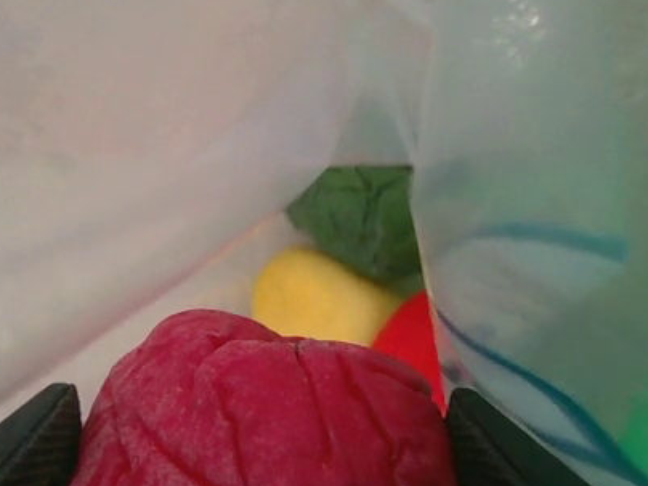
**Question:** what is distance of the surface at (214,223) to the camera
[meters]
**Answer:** 0.294

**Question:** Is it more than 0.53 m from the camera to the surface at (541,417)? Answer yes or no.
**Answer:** no

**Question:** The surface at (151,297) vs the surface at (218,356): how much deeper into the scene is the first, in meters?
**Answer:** 0.209

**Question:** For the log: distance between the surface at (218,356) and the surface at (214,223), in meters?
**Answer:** 0.206

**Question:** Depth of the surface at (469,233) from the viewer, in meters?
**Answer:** 0.257

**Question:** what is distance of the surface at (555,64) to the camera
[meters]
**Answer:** 0.254

